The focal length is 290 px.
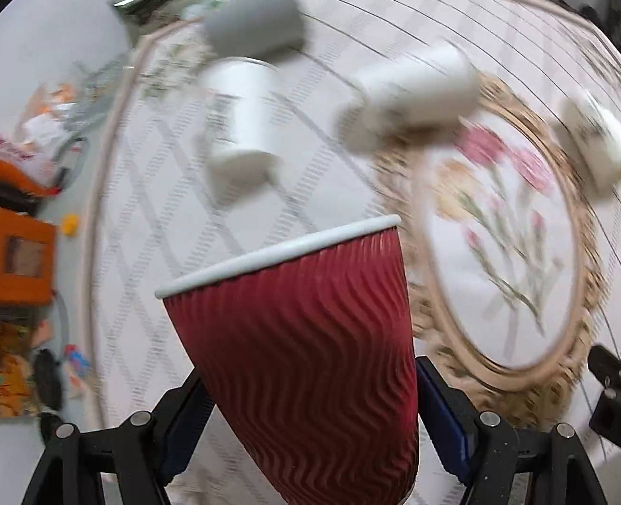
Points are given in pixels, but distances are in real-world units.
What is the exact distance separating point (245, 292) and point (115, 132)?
417mm

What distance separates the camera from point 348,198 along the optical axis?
0.228 meters

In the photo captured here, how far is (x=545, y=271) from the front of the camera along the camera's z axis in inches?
7.13

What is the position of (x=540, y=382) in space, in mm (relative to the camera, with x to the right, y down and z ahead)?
(187, 99, 161)

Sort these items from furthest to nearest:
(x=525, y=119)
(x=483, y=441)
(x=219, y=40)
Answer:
1. (x=219, y=40)
2. (x=525, y=119)
3. (x=483, y=441)

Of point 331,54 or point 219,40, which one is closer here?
point 219,40

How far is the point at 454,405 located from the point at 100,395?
34.9cm

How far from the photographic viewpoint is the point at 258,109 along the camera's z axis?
0.730 feet

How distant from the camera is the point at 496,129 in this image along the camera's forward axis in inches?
8.49

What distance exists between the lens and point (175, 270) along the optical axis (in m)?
0.247

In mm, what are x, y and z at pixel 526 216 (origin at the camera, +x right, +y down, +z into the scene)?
(180, -35, 194)

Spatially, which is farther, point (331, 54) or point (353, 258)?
point (331, 54)

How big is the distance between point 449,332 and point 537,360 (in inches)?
3.42

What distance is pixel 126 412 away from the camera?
0.227 meters

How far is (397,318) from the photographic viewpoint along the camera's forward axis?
0.075 m

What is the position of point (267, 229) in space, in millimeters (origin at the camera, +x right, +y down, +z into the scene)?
(-35, -19, 236)

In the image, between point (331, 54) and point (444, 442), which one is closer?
point (444, 442)

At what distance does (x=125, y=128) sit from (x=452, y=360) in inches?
18.23

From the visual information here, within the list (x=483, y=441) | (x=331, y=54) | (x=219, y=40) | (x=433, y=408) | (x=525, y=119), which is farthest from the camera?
(x=331, y=54)

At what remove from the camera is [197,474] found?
0.198 metres

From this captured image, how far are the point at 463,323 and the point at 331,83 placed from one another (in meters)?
0.252

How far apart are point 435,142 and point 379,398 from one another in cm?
22.4

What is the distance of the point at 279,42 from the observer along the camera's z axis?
25.6cm
